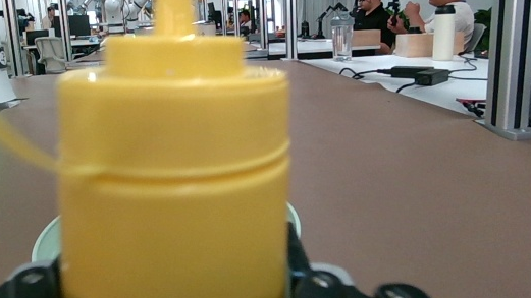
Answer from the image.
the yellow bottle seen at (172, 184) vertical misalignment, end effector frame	Up 49 millimetres
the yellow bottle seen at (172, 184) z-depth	84 millimetres
